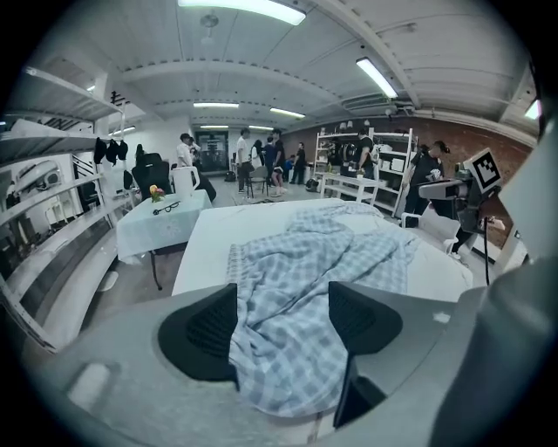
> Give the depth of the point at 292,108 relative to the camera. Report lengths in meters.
3.826 meters
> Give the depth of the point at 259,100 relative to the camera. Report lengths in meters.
3.308 meters
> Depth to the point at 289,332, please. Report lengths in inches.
5.3 inches
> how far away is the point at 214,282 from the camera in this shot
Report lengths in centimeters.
20.1 centimeters
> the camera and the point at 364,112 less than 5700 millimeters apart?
Yep
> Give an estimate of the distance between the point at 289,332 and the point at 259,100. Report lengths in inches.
199.3 inches
